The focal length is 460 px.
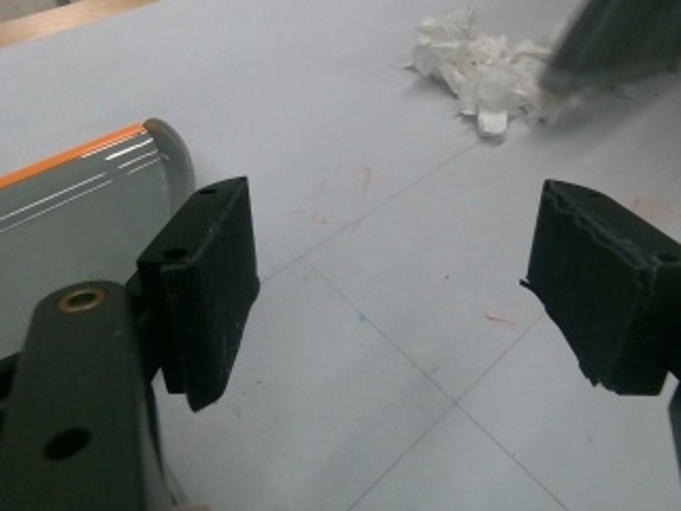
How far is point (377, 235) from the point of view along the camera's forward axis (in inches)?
8.58

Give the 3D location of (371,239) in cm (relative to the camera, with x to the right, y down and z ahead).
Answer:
(1.5, -0.8, 21.7)

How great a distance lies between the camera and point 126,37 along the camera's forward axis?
353 mm

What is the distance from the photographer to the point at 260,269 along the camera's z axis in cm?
20.7

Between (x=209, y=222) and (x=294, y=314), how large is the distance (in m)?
0.108

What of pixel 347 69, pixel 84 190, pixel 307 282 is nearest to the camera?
pixel 307 282

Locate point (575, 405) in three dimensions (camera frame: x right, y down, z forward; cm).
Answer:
(8.6, 5.5, 16.3)

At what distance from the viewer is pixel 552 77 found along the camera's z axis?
0.794ft

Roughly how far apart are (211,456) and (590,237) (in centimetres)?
13.5

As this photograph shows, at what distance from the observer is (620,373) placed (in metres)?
0.078

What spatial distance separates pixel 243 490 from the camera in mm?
148

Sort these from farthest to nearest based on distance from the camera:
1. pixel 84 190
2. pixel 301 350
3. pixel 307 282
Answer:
1. pixel 84 190
2. pixel 307 282
3. pixel 301 350

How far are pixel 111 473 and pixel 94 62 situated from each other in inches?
13.84

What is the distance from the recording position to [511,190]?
0.235 metres

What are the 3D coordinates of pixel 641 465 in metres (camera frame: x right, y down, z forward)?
(0.101, 0.071, 0.149)

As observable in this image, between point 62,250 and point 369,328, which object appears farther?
point 62,250

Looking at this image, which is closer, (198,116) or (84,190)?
(84,190)

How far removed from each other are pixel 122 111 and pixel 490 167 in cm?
22.3

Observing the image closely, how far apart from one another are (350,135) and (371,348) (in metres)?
0.137

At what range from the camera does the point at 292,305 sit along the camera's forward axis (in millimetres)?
194

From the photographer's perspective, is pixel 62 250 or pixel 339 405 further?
pixel 62 250

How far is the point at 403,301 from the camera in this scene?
194 mm

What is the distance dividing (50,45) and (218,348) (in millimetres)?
367
